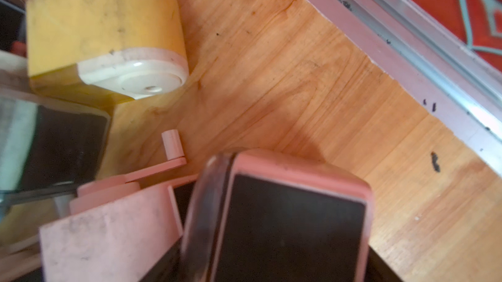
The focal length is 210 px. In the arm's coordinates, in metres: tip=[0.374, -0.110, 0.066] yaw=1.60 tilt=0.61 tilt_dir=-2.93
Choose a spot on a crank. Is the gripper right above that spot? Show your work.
Crank: at (172, 147)
Spot straight below the gripper: (272, 246)
Offset right in the picture ~ -0.080 m
Offset up in the picture ~ 0.043 m
Picture right, in the arm's axes = (cos(yaw), sin(yaw)) = (cos(1.60), sin(1.60)) = (-0.029, 1.000)
Picture up, in the arm's axes = (-sin(yaw), cos(yaw)) = (-1.000, -0.029)
Move = offset right * picture right + offset up * picture up = -0.080 * (-0.029, 1.000) + 0.043 * (-1.000, -0.029) = (-0.041, -0.081) m
New position = tip + move = (0.374, -0.110) + (-0.041, -0.081) = (0.333, -0.191) m
Length of the move = sqrt((-0.041)**2 + (-0.081)**2) = 0.091 m
Lined up (within 0.02 m)? 0.091 >= 0.02, so no
